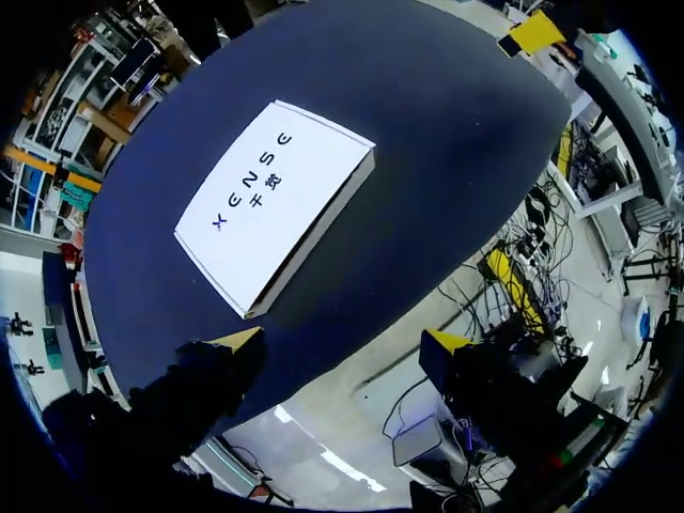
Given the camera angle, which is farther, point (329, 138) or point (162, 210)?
point (162, 210)

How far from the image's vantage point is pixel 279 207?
19.0 cm

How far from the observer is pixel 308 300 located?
218 mm

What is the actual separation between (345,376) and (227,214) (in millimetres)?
921

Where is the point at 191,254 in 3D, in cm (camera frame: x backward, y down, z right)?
(-19.8, 0.4, -15.9)

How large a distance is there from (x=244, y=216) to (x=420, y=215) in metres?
0.17

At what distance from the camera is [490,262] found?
862 mm

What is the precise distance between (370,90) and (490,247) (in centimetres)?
91.6

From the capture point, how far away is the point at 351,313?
0.694ft

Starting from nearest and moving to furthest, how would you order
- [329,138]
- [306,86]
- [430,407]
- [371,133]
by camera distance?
[329,138] → [371,133] → [306,86] → [430,407]

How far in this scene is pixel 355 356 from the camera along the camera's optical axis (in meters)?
0.90

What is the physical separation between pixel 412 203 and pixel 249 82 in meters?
0.33

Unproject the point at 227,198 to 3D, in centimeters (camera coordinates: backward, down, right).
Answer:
(-20.0, -5.3, -11.6)

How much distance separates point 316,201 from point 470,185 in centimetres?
16.4

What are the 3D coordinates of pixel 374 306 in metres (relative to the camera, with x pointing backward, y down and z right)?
(-0.210, 0.053, 0.029)

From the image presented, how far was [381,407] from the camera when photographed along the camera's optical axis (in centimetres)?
79.4

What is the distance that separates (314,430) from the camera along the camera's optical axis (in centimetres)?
87.6

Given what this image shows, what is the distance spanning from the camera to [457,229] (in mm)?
207

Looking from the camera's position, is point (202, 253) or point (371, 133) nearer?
point (202, 253)

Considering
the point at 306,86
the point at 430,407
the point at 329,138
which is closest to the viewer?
the point at 329,138

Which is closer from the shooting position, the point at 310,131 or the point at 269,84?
the point at 310,131

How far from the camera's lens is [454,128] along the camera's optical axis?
0.718ft

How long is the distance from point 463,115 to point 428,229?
16.5cm
